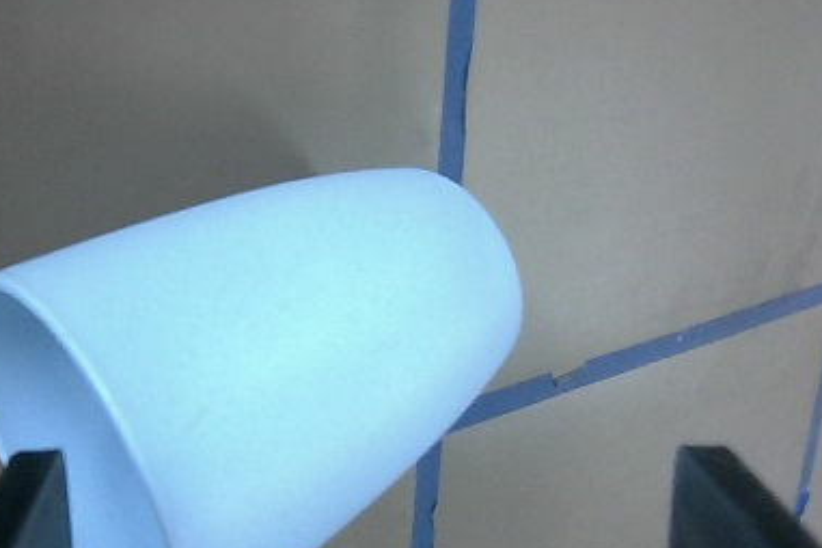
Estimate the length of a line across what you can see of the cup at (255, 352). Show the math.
Actual span: about 6.7 cm
Opposite edges: (178, 211), (346, 520)
Apparent span = sqrt((346 - 178)^2 + (520 - 211)^2) = 352 px
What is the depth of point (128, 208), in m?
0.233
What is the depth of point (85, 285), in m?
0.171
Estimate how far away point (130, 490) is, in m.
0.207
